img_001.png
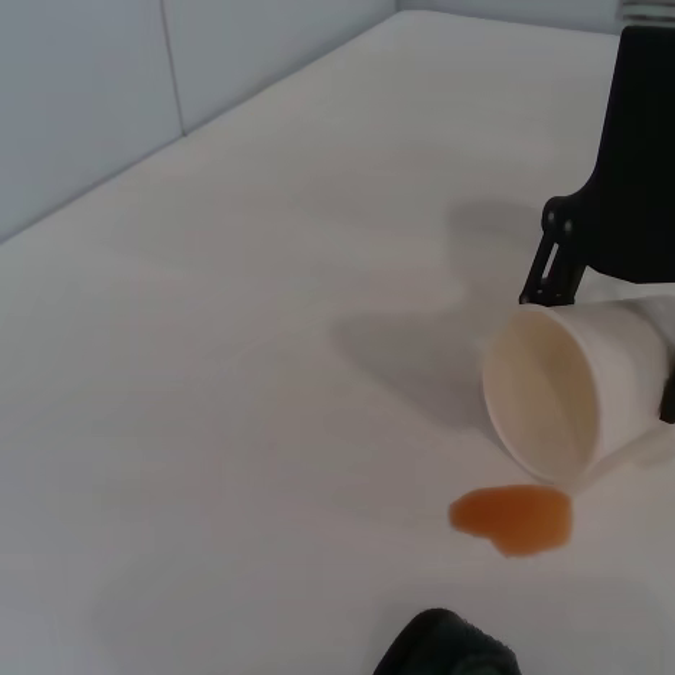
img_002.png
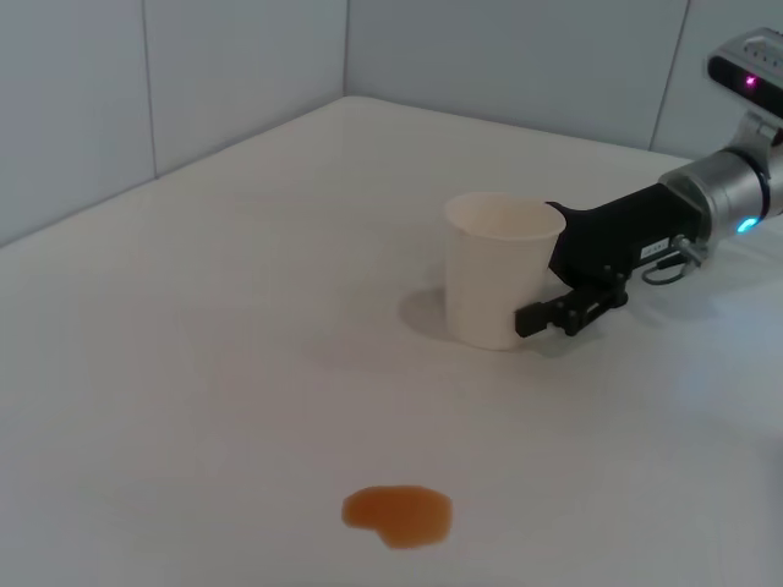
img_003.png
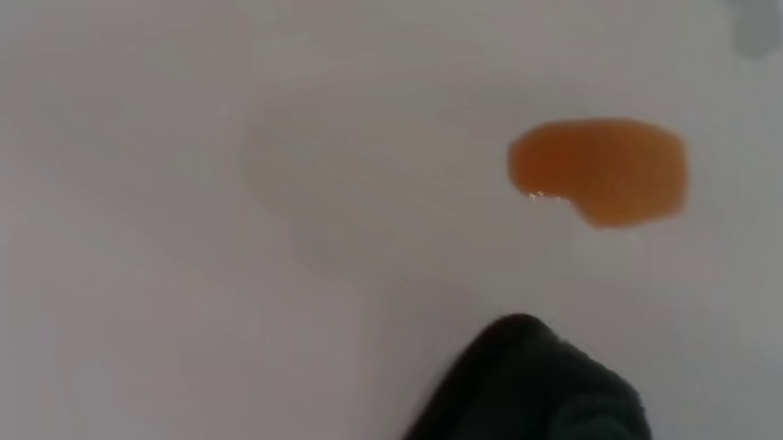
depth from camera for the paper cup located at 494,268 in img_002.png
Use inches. Approximately 16.5 inches.
